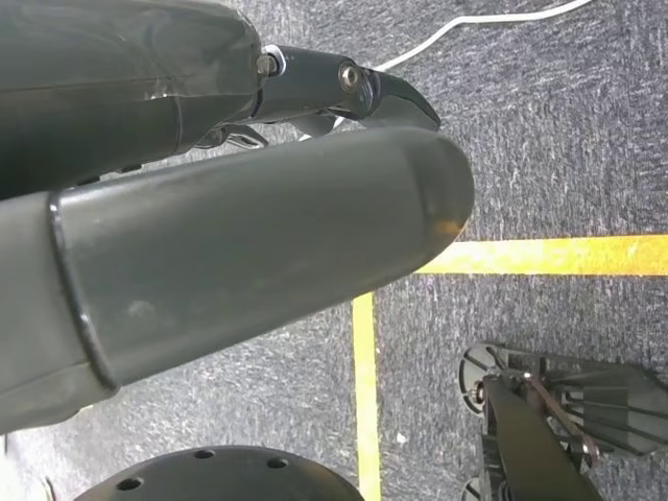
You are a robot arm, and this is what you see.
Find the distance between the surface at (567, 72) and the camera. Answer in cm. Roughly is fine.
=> 52 cm.
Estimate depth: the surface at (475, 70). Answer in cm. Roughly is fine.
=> 59 cm.
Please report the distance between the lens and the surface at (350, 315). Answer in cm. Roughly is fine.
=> 75 cm.
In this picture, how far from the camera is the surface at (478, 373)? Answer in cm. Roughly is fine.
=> 59 cm.
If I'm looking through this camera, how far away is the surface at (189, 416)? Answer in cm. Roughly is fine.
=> 108 cm.
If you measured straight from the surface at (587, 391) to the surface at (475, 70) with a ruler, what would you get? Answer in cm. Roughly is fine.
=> 41 cm.
